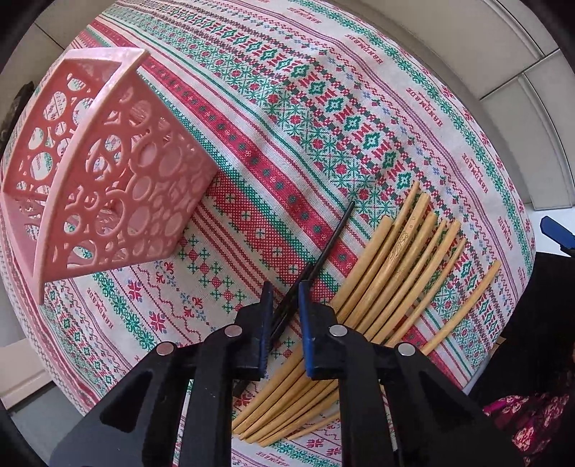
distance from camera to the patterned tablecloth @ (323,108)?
5.9 inches, roughly.
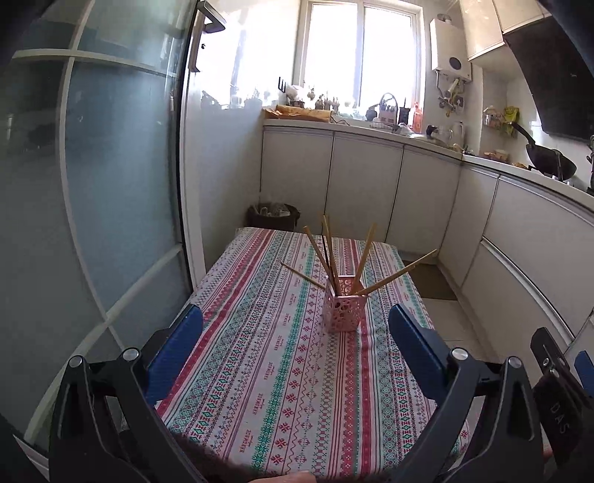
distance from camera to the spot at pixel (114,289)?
10.5 inches, roughly.
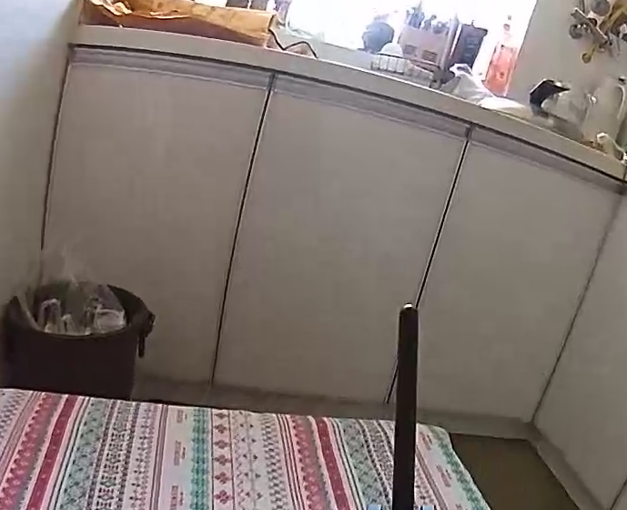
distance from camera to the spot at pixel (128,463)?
20.3 inches, roughly.
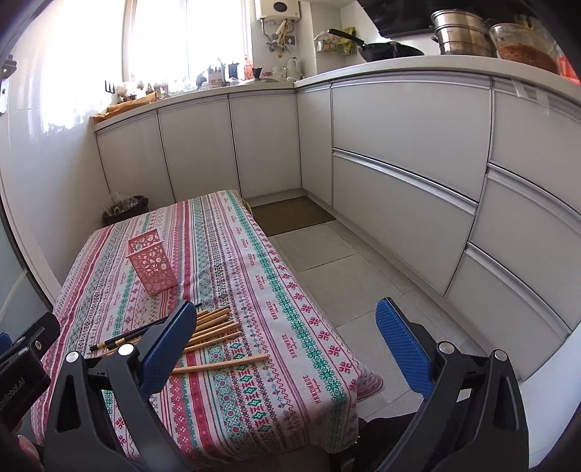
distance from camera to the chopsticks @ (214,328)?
11.7 inches, roughly.
